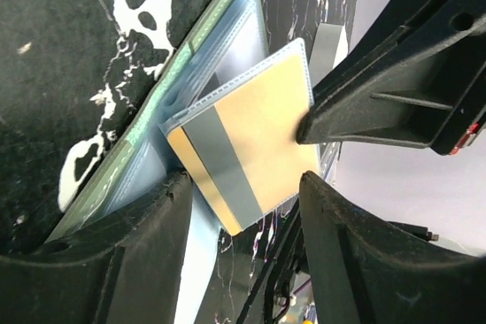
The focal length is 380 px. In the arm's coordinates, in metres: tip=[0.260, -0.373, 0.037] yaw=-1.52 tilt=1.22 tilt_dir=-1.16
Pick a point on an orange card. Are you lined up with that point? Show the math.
Orange card: at (258, 137)
Where the gripper would land if lowered vertically: (229, 174)
Gap right in the picture ≈ 0.009 m
Gap up in the picture ≈ 0.014 m
Picture right, in the arm's axes = (cos(yaw), sin(yaw)) = (cos(-1.52), sin(-1.52)) = (0.051, -0.999)
Picture up, in the arm's axes = (-sin(yaw), cos(yaw)) = (0.999, 0.051)
Move = gap right · picture right + gap up · picture up = 0.009 · (0.051, -0.999) + 0.014 · (0.999, 0.051) = (0.014, -0.008) m
Goal = tip + move = (0.260, -0.373) + (0.014, -0.008) = (0.274, -0.381) m
Distance to move = √(0.014² + (-0.008)²) = 0.016 m
Lined up (within 0.02 m)? 0.016 < 0.02, so yes
